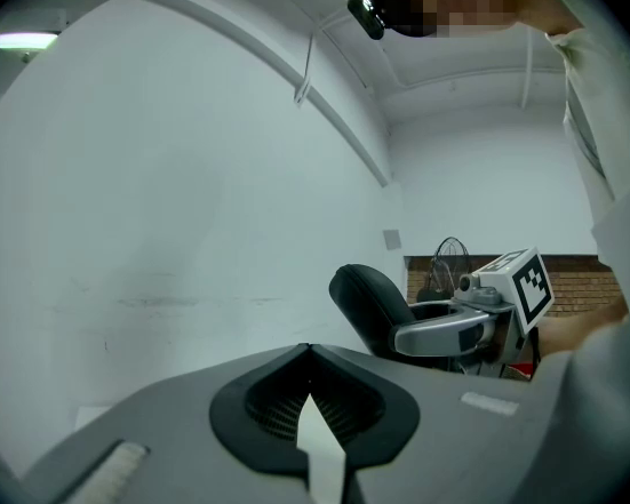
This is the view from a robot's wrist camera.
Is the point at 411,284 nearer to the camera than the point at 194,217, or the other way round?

The point at 194,217.

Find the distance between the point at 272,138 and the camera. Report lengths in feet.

2.0 ft.

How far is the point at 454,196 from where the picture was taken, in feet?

4.4 ft.

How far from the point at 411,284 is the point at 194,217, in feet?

6.1 ft.

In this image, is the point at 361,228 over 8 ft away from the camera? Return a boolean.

False

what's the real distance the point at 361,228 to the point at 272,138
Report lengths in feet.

2.7 ft.

